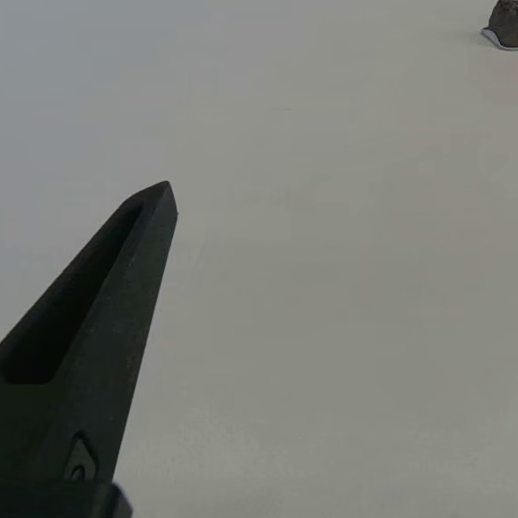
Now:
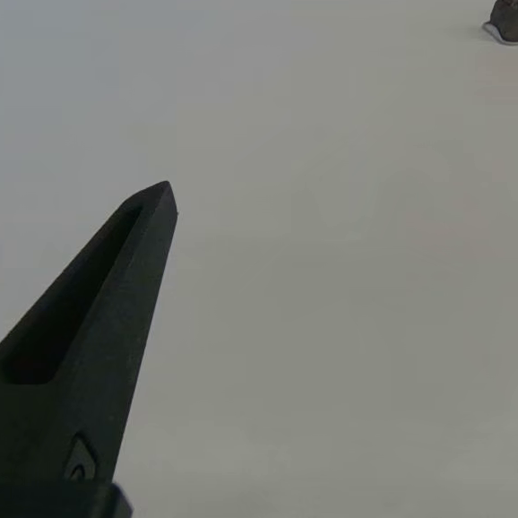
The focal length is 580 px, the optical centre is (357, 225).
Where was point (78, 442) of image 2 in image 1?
on the gripper
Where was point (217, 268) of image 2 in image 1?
[216, 272]
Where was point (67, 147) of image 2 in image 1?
[67, 151]
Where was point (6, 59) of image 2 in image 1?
[7, 63]
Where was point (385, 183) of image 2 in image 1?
[384, 187]
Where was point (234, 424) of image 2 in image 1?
[233, 427]
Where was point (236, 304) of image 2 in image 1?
[235, 307]
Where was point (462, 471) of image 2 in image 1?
[461, 475]
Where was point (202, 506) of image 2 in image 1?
[202, 509]
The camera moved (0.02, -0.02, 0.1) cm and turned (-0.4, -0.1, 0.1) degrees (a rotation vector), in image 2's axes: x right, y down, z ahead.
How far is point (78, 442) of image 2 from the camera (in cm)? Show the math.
In image 1: it moves with the camera, so can't triangulate
Estimated depth ≈ 7.3 cm
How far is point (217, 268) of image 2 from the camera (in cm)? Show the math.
In image 1: (216, 272)
Lens distortion: small
Corrected for the turn = (216, 272) rotated by (0.4, 0.1, -0.1) degrees = (217, 268)
Shift in x = 217 - 217 = 0 px, too small to triangulate
Estimated depth ≈ 23.7 cm
